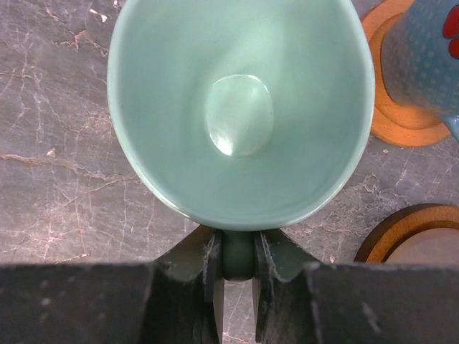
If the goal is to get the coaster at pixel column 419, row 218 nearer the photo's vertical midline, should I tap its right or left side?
right

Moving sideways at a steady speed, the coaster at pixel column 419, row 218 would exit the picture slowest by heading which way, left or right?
left

